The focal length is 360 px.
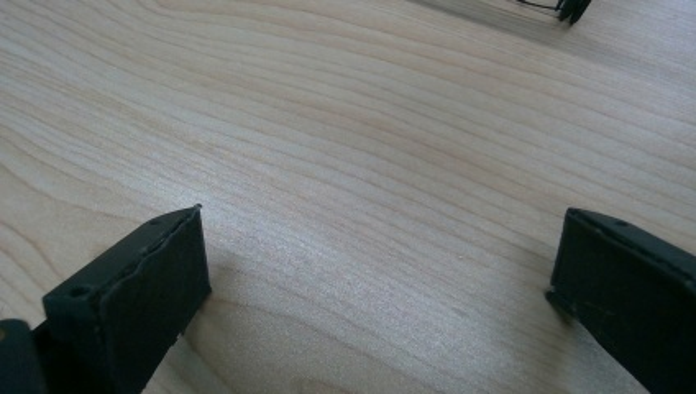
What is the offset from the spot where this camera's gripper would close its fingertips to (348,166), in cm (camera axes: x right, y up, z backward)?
(-0.8, 1.6, -0.2)

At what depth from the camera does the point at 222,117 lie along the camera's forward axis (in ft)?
0.40

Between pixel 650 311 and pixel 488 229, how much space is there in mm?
45

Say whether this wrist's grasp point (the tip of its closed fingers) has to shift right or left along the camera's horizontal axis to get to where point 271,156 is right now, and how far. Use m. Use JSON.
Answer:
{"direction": "left", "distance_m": 0.033}

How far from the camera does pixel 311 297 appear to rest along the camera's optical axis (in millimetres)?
97

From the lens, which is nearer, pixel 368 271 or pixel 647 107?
pixel 368 271

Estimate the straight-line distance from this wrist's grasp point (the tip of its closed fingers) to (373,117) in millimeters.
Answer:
35

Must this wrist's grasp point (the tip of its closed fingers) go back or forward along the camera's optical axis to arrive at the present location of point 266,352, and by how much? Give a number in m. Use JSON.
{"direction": "back", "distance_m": 0.021}

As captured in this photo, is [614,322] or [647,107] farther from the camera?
[647,107]

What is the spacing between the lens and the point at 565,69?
13.1cm

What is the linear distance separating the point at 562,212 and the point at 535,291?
27mm

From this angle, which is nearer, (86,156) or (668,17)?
(86,156)

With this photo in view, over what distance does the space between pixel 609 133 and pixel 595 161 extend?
0.01m

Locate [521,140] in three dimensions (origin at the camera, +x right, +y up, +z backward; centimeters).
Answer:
(5.8, 1.9, -11.8)

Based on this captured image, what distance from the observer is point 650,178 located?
0.11m

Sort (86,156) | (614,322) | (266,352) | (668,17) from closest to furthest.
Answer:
(614,322) → (266,352) → (86,156) → (668,17)

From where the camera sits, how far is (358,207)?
108 millimetres

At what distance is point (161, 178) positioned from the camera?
11.3cm

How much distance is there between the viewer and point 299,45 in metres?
0.14

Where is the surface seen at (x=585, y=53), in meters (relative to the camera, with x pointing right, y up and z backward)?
(0.090, 0.054, -0.134)

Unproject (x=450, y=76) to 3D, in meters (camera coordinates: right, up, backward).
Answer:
(0.038, 0.044, -0.130)

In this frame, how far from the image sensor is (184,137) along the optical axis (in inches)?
4.70

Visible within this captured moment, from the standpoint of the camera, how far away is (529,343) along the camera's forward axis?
92mm

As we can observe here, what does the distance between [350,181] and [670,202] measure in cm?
9.8

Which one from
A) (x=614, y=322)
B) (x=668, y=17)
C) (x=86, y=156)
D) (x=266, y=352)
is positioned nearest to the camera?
(x=614, y=322)

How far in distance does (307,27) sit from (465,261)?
107 millimetres

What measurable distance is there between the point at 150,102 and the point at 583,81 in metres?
0.16
